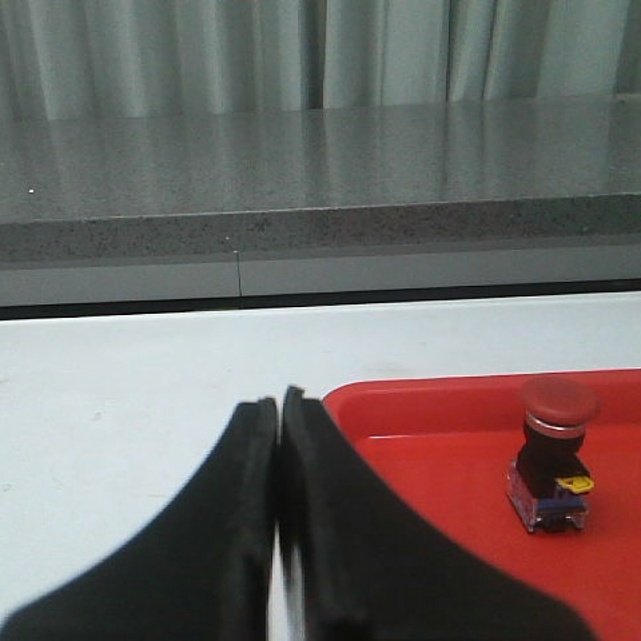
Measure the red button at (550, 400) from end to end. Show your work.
Actual size ≈ 3.6 cm
Edge pixels: (524, 400), (598, 400)
Apparent size = 598 - 524 = 74 px
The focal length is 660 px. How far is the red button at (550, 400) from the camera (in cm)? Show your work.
Distance = focal length × actual size / apparent size = 660 × 3.6 / 74 = 32.1 cm
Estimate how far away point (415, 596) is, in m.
0.056
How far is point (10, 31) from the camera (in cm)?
109.7
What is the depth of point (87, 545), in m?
0.361
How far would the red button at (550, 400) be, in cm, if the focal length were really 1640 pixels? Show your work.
Distance = focal length × actual size / apparent size = 1640 × 3.6 / 74 = 79.8 cm
